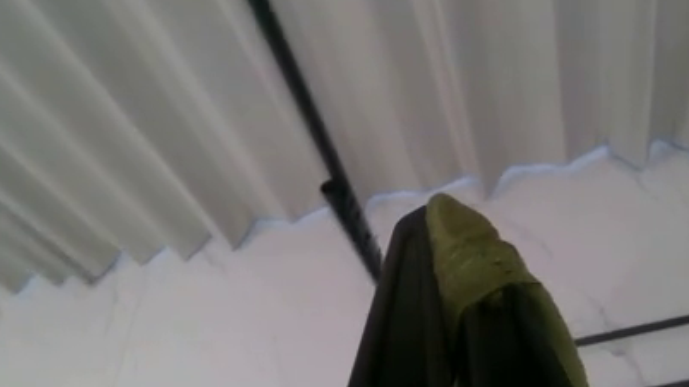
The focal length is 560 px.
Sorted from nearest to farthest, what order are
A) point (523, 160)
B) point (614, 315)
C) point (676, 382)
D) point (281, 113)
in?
point (676, 382) < point (614, 315) < point (281, 113) < point (523, 160)

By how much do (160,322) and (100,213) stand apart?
0.37 meters

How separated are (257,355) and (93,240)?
0.70 metres

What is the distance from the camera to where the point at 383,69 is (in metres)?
1.34

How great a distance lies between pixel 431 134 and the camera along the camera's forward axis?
4.914 feet

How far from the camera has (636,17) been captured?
119.0cm

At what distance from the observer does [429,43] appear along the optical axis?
1.31 meters

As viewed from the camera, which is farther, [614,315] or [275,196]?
[275,196]

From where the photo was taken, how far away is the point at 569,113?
1418 mm

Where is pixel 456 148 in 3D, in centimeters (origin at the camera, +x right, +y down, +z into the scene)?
(31.5, -12.4, 152.7)

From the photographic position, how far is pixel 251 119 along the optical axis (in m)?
1.47

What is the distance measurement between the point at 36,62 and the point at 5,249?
29.45 inches

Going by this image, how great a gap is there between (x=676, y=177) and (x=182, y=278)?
57.36 inches

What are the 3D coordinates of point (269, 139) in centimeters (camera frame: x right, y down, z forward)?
(-19.4, -14.3, 152.8)

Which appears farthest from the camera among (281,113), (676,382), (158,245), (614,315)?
(158,245)

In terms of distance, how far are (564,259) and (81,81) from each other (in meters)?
1.25

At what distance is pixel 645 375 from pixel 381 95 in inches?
35.03

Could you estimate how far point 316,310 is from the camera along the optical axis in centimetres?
150.5

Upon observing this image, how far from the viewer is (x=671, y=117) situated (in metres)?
1.38

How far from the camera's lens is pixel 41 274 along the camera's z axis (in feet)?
6.17

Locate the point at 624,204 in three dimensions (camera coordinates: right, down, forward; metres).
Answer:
(0.739, 0.028, 1.398)

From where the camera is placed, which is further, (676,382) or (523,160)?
(523,160)

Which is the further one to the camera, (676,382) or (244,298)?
(244,298)
